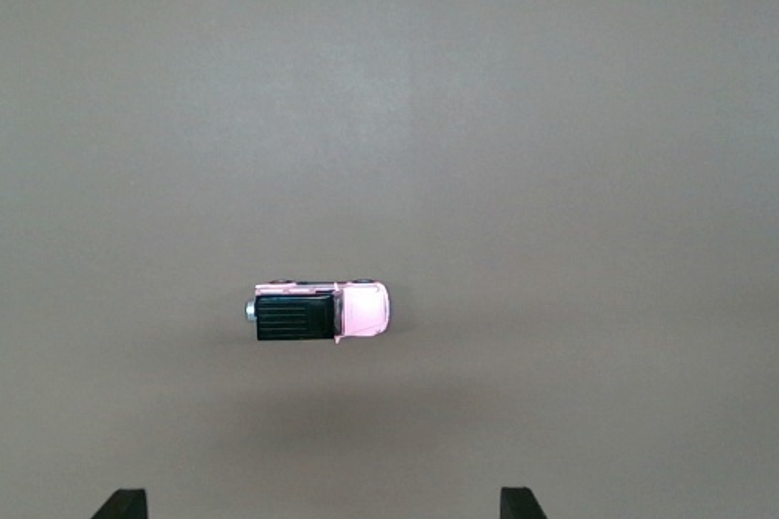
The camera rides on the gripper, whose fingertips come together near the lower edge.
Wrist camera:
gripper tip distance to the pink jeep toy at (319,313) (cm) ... 38
